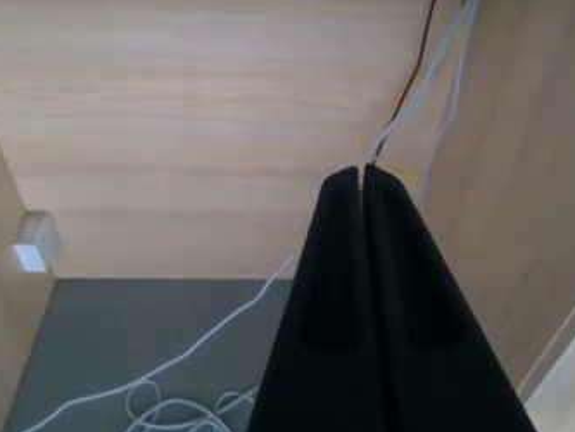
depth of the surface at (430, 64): 32.2 in
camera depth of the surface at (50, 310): 45.4 in
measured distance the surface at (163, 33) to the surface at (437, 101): 16.1 in
